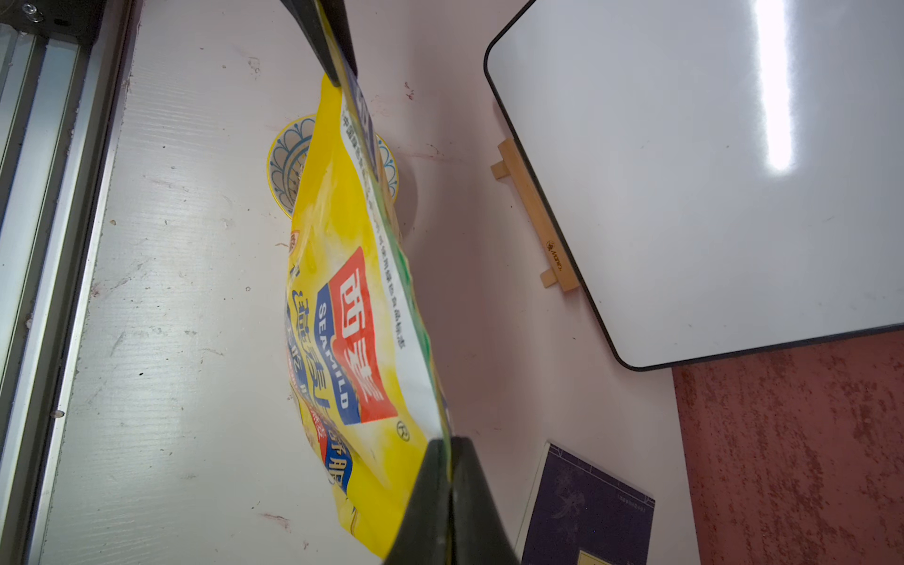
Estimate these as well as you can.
Is the gripper more to the left than the whiteboard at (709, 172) is? True or false? -> True.
Q: fingertip offset to the bag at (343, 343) in gripper frame, in metres? Reply in plain English. -> Move the gripper 0.046 meters to the left, 0.003 meters up and 0.047 meters forward.
How far does the arm still need to advance before the fingertips are even with the whiteboard, in metres? Reply in plain English. -> 0.251 meters ahead.
Gripper frame: the whiteboard's up/down offset from the tool axis, in metres? Reply in plain English. -> 0.036 meters up in the wrist view.
